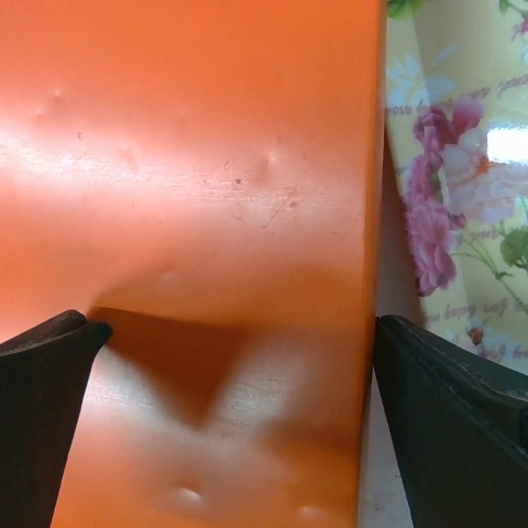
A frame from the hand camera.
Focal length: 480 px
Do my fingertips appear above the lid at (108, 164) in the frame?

no

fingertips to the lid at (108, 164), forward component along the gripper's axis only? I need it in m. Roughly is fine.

0.03 m

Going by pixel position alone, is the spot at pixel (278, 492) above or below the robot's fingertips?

below

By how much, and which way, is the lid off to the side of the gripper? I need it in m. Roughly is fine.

0.04 m to the left

